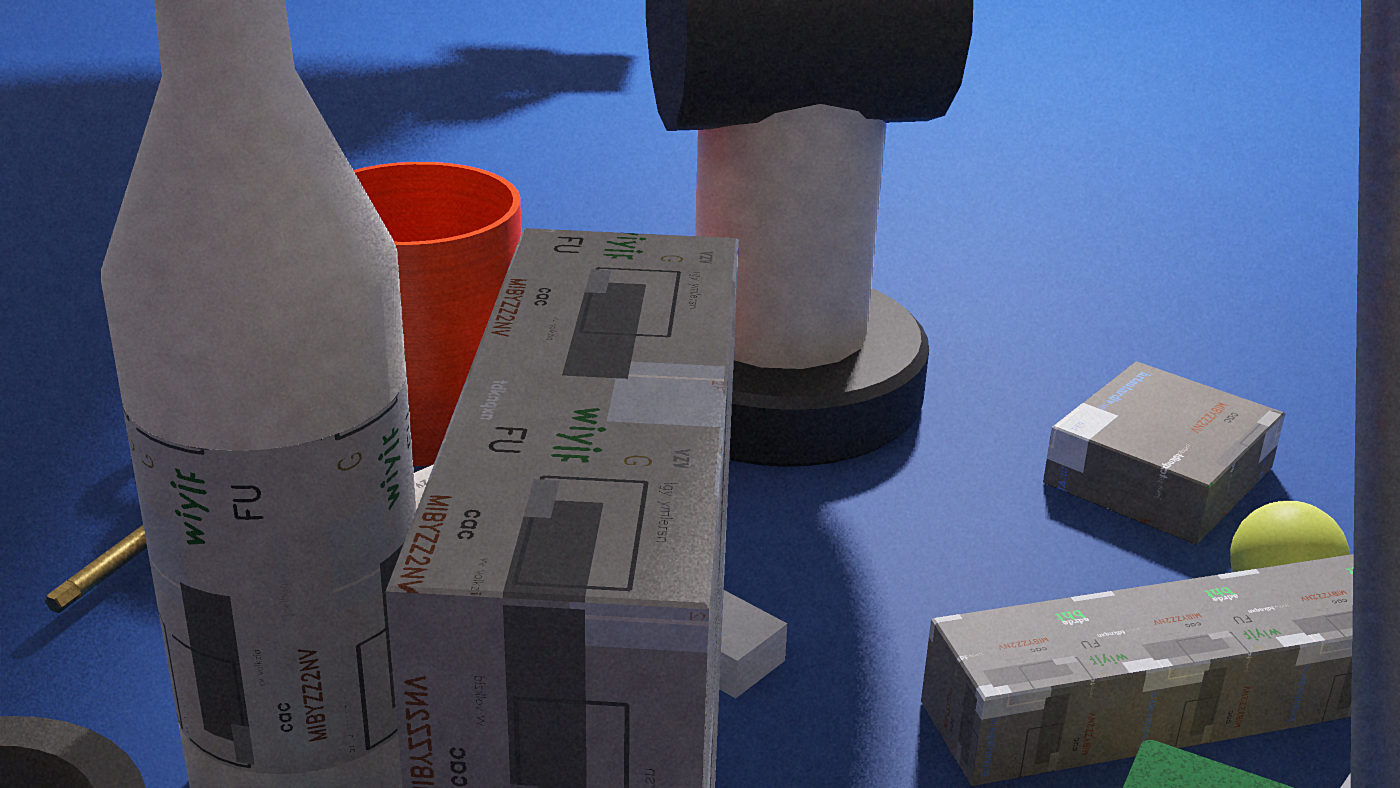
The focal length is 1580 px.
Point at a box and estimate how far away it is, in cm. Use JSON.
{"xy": [1163, 450], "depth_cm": 65.1}
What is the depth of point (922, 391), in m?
0.716
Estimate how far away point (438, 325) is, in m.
0.648
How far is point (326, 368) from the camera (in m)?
0.401
